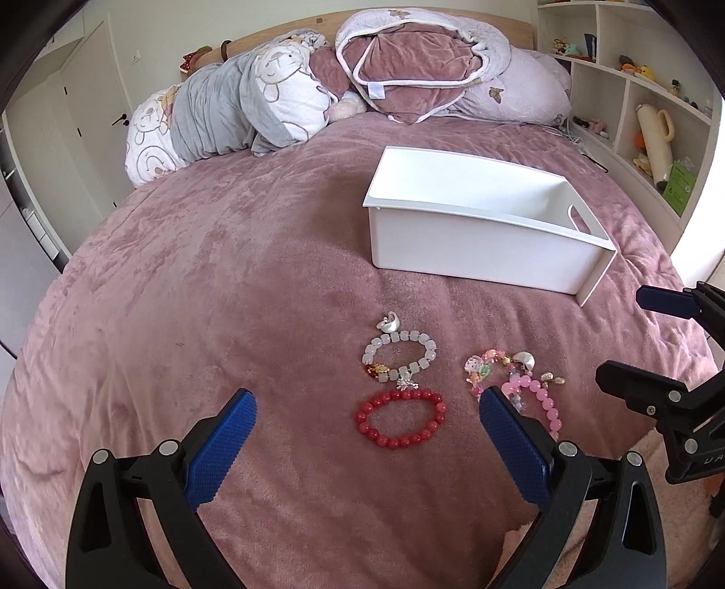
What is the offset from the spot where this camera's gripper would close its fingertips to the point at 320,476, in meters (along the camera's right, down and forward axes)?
(-0.034, 0.090, 0.053)

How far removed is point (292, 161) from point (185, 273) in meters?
0.343

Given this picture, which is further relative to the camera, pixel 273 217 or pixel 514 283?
pixel 273 217

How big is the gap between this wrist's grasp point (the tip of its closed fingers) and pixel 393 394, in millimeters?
124

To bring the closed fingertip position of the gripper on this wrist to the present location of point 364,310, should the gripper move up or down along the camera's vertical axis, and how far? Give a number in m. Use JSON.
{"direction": "up", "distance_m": 0.038}

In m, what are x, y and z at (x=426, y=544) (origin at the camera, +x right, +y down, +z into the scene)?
(0.048, 0.184, 0.161)

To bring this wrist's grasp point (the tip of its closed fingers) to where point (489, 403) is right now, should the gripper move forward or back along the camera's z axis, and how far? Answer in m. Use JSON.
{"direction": "back", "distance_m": 0.028}

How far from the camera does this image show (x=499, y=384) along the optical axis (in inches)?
9.51

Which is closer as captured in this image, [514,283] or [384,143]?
[514,283]

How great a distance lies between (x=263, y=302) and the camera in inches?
10.88

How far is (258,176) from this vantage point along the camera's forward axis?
543 millimetres

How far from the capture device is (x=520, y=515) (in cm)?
16.3

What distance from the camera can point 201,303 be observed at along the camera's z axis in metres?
0.292

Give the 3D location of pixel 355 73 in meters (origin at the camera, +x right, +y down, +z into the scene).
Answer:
(-0.034, -0.760, 0.639)

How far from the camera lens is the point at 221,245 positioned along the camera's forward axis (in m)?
0.373

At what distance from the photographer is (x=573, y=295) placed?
0.300 m

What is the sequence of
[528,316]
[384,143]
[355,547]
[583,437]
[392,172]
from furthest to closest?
[384,143], [392,172], [528,316], [583,437], [355,547]

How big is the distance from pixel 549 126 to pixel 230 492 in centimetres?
128.4

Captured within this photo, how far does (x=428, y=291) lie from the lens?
313mm

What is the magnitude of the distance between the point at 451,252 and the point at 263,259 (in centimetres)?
22.2

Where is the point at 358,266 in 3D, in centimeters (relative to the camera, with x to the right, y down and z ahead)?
(-0.8, -5.6, 32.9)

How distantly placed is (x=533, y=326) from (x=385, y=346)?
0.169 m

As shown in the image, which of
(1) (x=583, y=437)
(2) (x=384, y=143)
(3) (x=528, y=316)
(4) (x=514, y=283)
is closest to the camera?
(1) (x=583, y=437)

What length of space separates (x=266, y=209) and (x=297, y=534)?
0.433 metres

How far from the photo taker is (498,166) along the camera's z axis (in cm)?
33.3

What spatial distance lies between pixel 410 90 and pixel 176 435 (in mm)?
994
